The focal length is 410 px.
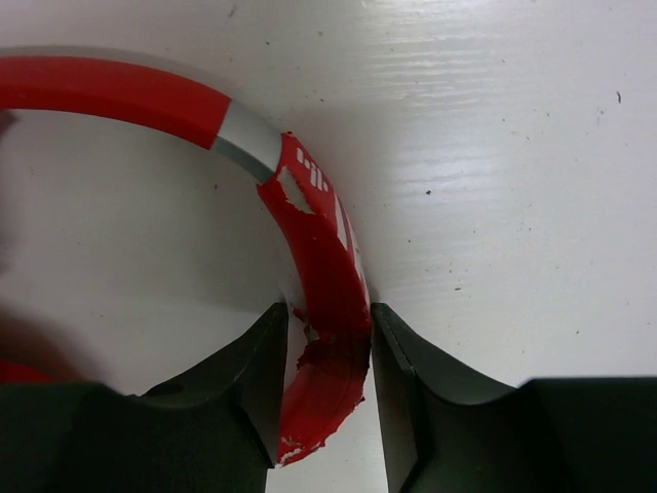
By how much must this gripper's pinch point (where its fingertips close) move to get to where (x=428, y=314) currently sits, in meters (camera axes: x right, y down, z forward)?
(0.037, 0.002, 0.002)

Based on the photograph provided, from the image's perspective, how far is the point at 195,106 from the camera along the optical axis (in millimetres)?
89

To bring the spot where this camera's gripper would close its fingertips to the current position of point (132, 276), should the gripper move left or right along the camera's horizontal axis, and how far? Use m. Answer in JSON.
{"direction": "left", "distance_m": 0.064}

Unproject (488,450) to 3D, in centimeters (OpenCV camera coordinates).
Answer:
(1.8, 2.3, 4.7)

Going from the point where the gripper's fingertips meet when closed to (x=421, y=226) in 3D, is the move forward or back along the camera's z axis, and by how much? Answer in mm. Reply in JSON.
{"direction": "back", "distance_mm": 22}

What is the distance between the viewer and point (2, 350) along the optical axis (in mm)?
150

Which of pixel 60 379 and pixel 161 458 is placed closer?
pixel 161 458

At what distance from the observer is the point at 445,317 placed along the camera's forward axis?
0.498 feet

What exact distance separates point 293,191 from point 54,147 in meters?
0.064

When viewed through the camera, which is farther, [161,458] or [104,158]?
[104,158]

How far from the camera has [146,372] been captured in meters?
0.161

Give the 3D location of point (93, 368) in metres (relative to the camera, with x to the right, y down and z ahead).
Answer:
(-0.096, 0.046, 0.158)

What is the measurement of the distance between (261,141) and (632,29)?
9.3 cm

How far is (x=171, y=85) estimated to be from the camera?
0.089 meters

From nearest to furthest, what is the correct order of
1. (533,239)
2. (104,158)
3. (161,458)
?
(161,458)
(104,158)
(533,239)

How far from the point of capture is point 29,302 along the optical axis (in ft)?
0.447

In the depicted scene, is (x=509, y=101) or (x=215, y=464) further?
(x=509, y=101)

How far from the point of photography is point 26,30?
0.292 ft

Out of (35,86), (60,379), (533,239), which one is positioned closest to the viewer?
(35,86)

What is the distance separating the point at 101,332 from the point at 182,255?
5.0cm

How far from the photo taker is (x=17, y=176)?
109 mm

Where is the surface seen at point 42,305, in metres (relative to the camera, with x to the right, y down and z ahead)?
(-0.101, 0.019, 0.137)

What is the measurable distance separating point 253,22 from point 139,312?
0.337 feet

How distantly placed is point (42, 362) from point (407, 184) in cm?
15.3

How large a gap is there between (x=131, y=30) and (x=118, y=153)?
1.21 inches

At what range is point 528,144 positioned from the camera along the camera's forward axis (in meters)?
0.112

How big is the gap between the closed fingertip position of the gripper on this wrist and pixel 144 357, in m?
0.075
